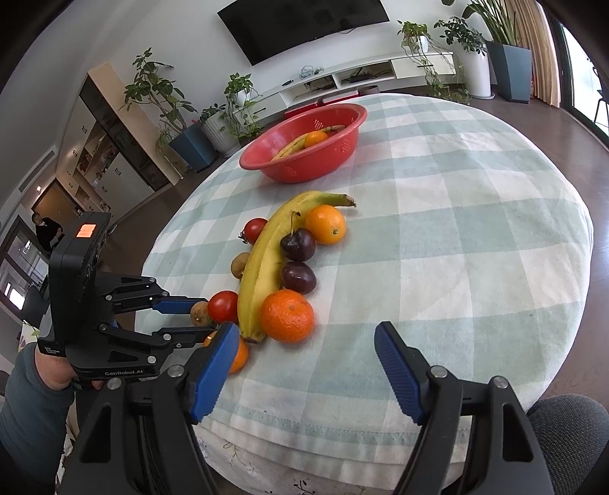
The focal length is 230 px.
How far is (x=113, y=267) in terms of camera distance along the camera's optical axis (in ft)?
7.238

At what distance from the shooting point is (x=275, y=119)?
1948 millimetres

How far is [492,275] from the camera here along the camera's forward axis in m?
0.131

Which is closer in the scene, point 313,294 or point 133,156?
point 313,294

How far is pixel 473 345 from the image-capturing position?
112 mm

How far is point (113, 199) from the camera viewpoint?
312.7 centimetres

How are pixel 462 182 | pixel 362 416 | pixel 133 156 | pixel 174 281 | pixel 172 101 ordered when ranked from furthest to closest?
1. pixel 133 156
2. pixel 172 101
3. pixel 174 281
4. pixel 462 182
5. pixel 362 416

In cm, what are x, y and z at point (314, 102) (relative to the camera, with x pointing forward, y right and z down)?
(176.2, 8.4, -147.3)

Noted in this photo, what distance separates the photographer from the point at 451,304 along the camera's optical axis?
0.136 m

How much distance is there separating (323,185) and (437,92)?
1823mm

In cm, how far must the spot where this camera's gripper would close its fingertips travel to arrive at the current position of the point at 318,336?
4.1

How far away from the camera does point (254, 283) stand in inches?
7.24

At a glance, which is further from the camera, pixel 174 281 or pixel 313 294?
pixel 174 281

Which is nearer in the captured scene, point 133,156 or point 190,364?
point 190,364

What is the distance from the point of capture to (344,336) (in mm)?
157

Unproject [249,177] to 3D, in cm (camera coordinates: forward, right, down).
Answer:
(39.4, -10.0, -15.8)

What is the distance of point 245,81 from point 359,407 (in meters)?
2.437

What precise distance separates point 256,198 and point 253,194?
0.018 m

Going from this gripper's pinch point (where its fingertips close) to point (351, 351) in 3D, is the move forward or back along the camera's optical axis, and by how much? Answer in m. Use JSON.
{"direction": "forward", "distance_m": 0.019}

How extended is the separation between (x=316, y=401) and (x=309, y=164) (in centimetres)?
24.2

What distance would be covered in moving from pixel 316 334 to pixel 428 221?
0.446 feet

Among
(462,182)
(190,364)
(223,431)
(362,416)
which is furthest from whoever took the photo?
(462,182)

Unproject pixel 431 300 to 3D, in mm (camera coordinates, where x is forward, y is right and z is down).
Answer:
(145, 88, 25)

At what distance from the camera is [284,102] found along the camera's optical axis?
1699 millimetres

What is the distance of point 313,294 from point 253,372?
0.081 m

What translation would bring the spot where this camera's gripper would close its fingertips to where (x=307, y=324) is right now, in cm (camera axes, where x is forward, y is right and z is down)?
(2.8, 0.0, 0.5)

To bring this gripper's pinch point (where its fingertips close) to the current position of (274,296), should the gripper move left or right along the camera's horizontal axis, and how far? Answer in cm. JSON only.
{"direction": "left", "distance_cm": 2.3}
